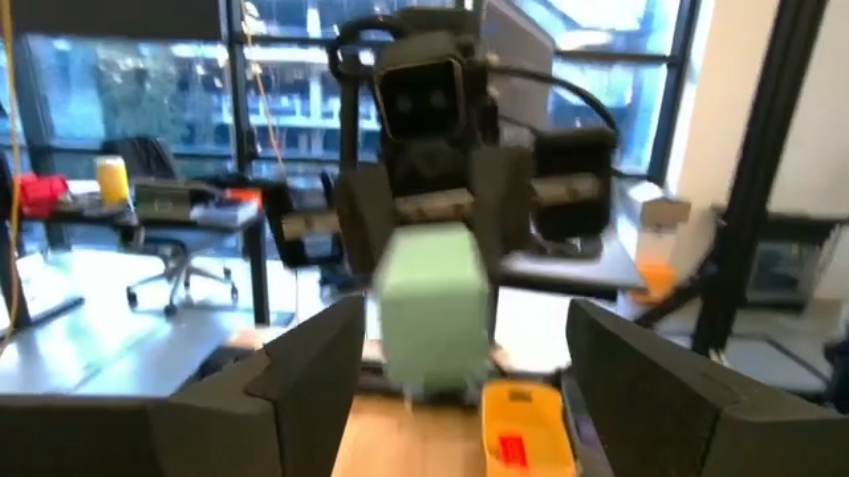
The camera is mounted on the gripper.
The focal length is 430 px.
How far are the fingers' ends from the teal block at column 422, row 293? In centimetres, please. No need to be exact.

~2 centimetres

